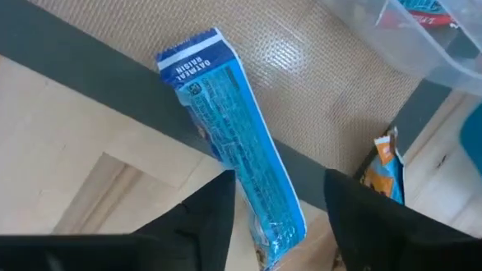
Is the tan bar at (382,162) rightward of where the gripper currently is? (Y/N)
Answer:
Y.
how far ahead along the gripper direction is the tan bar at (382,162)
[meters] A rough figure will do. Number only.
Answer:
0.04
